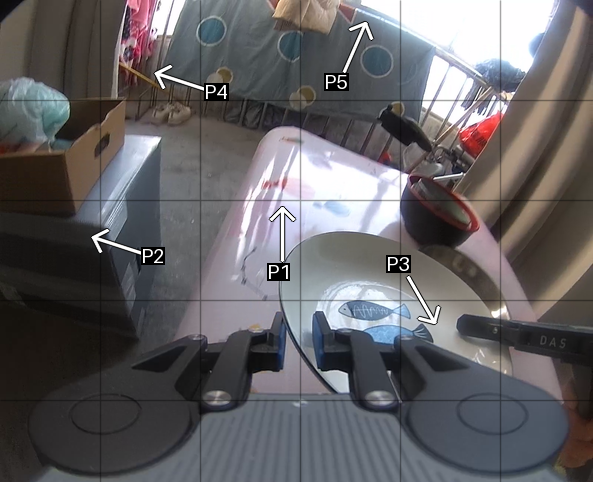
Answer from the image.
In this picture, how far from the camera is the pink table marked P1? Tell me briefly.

38.5 centimeters from the camera.

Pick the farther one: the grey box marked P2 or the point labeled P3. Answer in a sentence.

The grey box marked P2 is further.

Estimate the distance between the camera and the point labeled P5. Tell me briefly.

Looks like 122.3 centimeters.

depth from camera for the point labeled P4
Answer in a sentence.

I'd estimate 157.9 centimeters.

